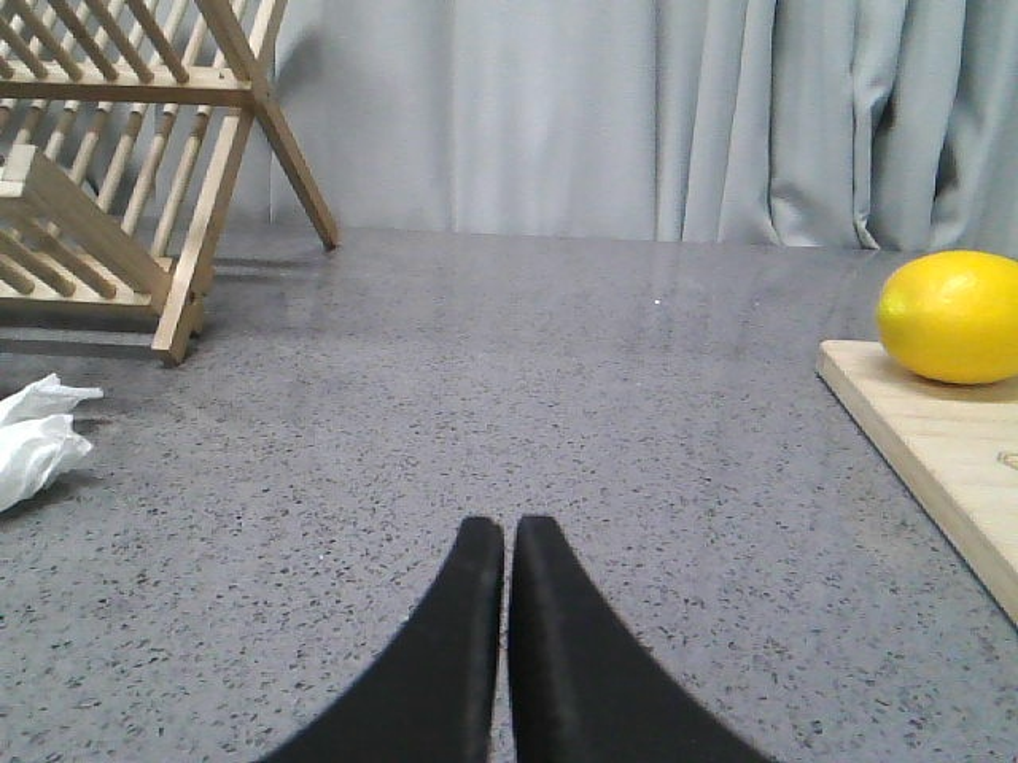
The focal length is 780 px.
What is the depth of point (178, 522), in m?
0.285
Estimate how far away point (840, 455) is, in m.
0.349
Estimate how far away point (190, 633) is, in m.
0.231
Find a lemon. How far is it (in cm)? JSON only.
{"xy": [950, 315], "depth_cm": 35.2}
